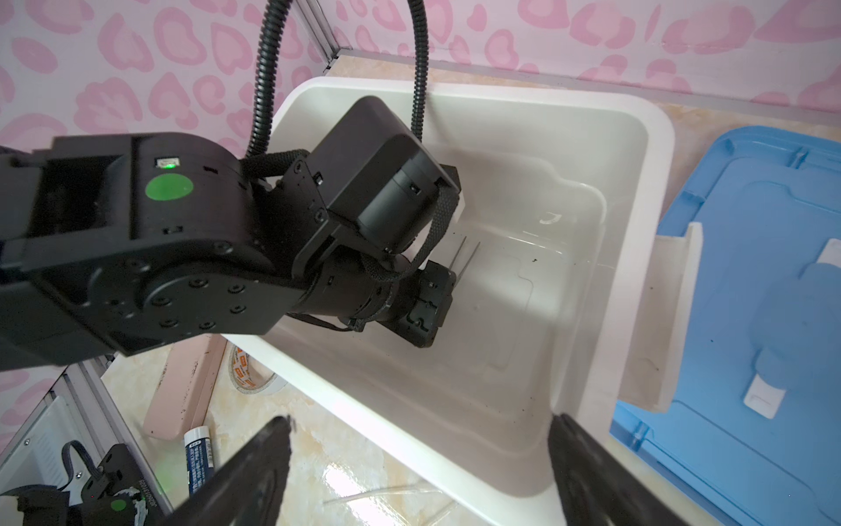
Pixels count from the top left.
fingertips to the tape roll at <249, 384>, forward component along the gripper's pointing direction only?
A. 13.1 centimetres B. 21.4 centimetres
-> B
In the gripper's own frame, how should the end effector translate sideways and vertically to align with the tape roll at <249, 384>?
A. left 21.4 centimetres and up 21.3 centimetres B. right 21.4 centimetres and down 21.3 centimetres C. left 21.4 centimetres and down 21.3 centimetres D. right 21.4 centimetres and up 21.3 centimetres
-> C
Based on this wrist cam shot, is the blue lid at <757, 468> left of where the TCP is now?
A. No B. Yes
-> A
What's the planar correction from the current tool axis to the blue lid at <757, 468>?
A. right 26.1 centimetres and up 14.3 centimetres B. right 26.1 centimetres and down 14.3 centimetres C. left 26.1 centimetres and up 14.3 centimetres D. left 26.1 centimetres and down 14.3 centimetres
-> B
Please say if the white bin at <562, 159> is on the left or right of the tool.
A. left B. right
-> B
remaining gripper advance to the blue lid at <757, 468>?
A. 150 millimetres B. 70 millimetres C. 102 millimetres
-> B
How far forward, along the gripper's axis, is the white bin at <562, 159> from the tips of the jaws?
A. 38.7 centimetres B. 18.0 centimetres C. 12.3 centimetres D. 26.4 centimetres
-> B
